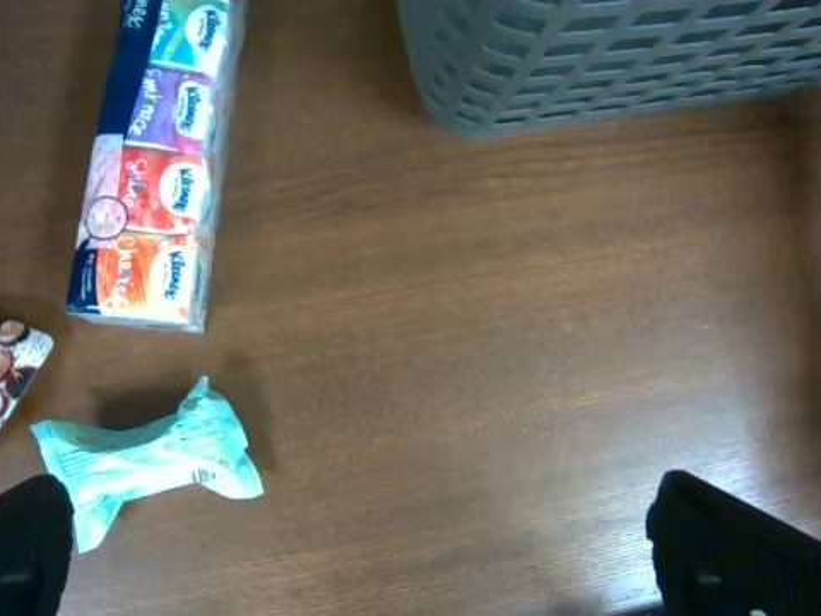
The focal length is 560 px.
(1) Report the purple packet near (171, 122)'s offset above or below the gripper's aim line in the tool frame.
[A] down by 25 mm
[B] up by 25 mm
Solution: B
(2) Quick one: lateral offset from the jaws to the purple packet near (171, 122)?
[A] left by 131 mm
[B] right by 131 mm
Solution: A
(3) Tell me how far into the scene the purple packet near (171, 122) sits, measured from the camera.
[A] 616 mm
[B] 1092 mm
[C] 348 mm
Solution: C
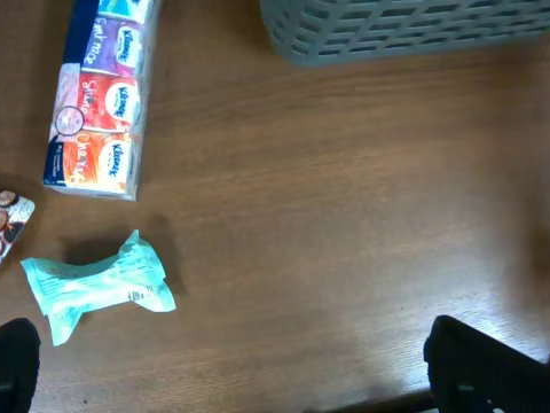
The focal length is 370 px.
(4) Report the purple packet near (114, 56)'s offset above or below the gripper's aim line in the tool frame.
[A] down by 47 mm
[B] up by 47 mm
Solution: B
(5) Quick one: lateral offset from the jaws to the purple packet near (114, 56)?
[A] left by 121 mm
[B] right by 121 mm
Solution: A
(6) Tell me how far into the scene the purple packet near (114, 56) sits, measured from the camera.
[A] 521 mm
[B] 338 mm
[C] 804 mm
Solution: B
